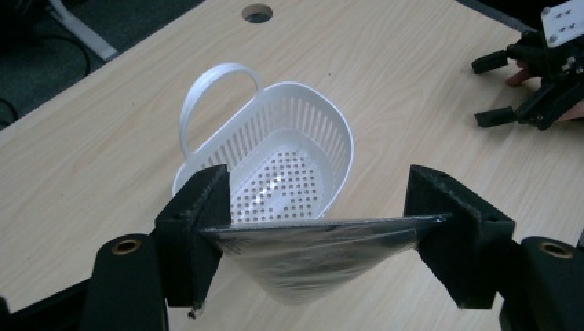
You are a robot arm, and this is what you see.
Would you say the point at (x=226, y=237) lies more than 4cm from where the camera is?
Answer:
Yep.
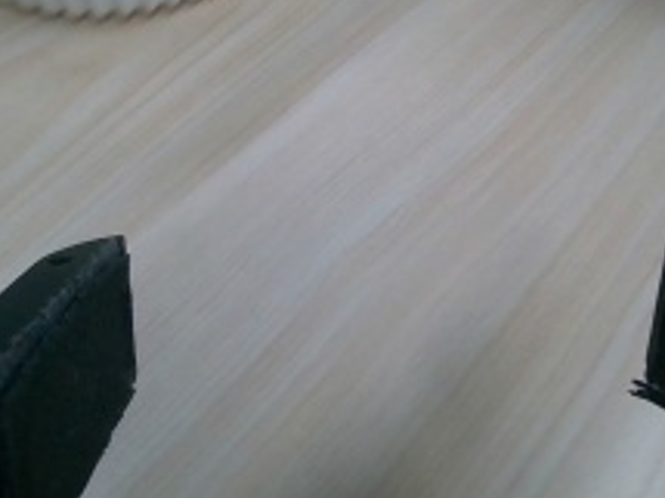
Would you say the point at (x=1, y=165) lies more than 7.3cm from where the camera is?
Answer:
Yep.
